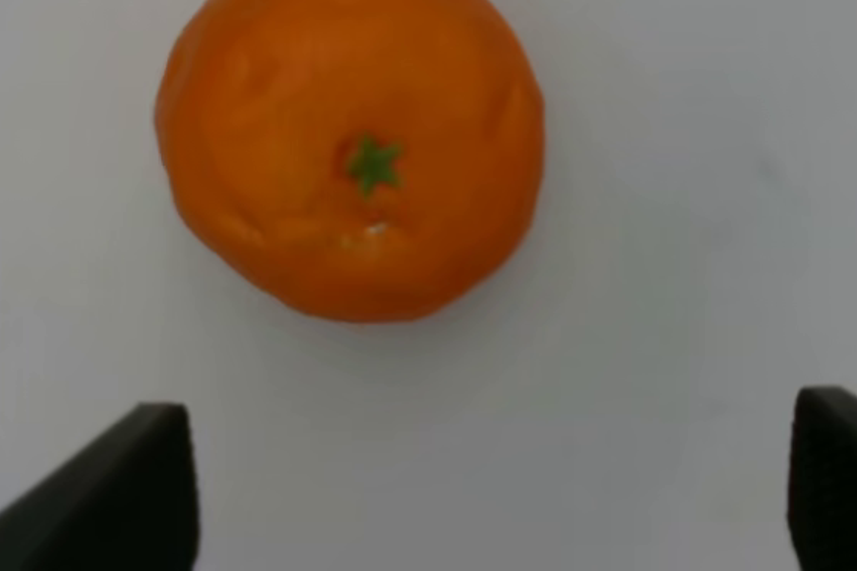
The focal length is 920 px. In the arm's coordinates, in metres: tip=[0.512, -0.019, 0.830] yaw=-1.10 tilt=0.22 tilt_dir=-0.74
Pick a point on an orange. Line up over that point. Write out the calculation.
Orange: pixel (352, 128)
Going straight down, the gripper lands at: (428, 300)
Error right in the image ≈ -0.012 m
Error up in the image ≈ 0.033 m
Image right, in the arm's axes = (cos(yaw), sin(yaw)) = (cos(-1.10), sin(-1.10)) = (0.454, -0.891)
Image up, in the arm's axes = (-sin(yaw), cos(yaw)) = (0.891, 0.454)
Move = error right · image right + error up · image up = -0.012 · (0.454, -0.891) + 0.033 · (0.891, 0.454) = (0.024, 0.026) m
Target = tip + move = (0.512, -0.019) + (0.024, 0.026) = (0.536, 0.007) m
Length of the move = √(0.024² + 0.026²) = 0.035 m
Already lined up (within 0.02 m)? 0.035 ≥ 0.02, so no
